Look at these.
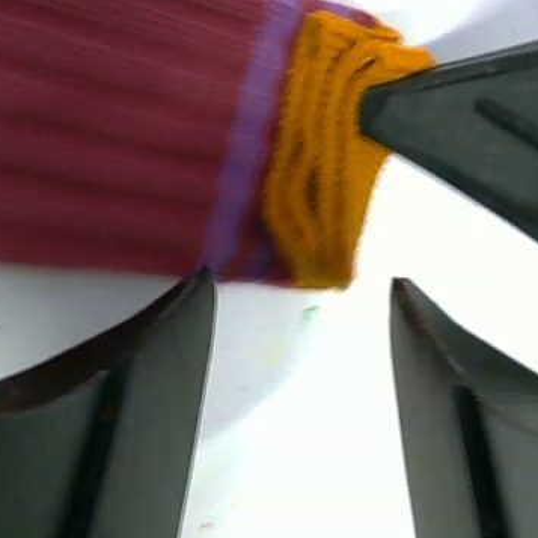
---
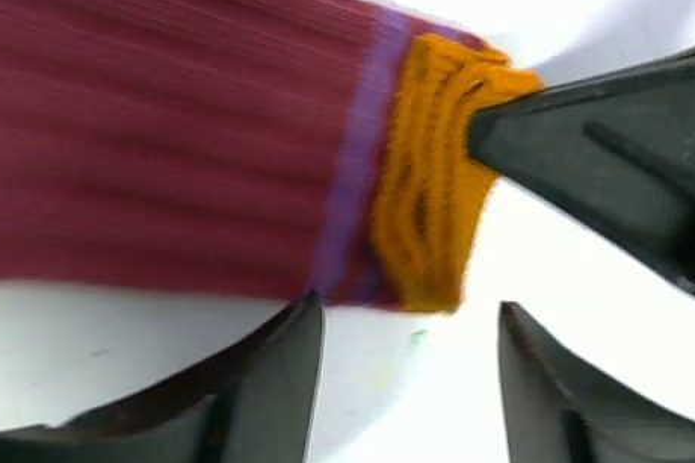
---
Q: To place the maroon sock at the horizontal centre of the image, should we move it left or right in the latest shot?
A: right
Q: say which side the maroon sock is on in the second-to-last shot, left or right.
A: left
